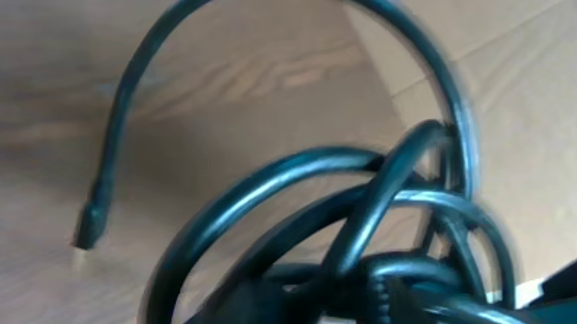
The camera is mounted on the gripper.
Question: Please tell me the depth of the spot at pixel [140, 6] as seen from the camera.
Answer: The spot at pixel [140, 6] appears at a camera distance of 22.0 in.

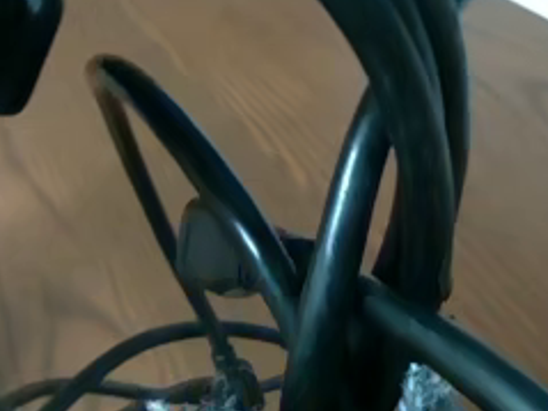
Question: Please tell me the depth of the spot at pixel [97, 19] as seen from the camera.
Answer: The spot at pixel [97, 19] appears at a camera distance of 35.6 in.

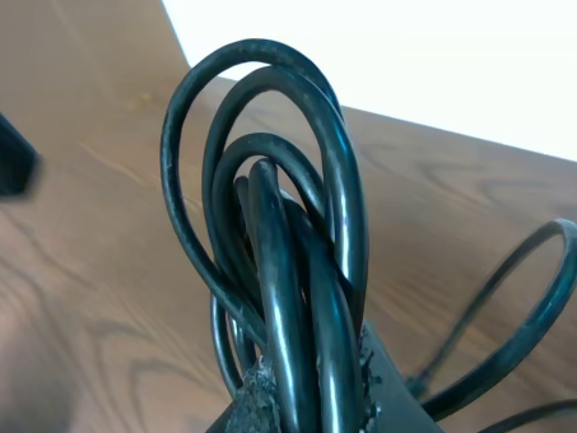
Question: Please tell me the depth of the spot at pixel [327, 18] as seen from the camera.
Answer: The spot at pixel [327, 18] appears at a camera distance of 27.5 in.

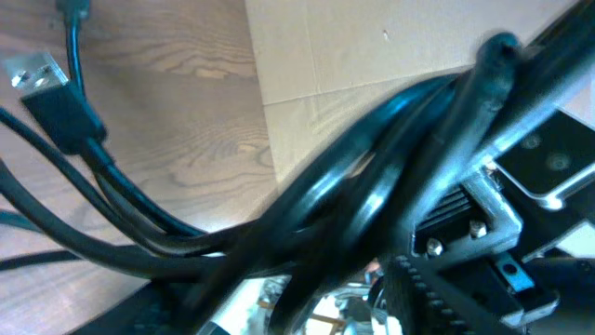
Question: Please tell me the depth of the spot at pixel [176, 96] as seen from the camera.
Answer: The spot at pixel [176, 96] appears at a camera distance of 22.6 in.

